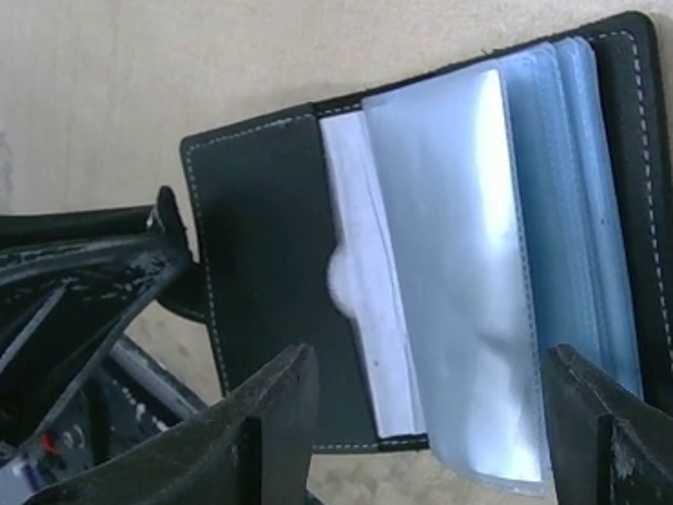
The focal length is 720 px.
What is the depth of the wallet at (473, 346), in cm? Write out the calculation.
Actual span ≈ 10.1 cm
Endpoints: (399, 83), (513, 488)
Span in the image = sqrt((513 - 399)^2 + (488 - 83)^2) = 421 px
Distance from the camera = focal length * actual span / span in the image = 720 * 10.1 / 421 = 17.3 cm
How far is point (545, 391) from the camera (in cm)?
14.6
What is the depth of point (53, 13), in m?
0.32
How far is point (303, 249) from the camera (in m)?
0.21
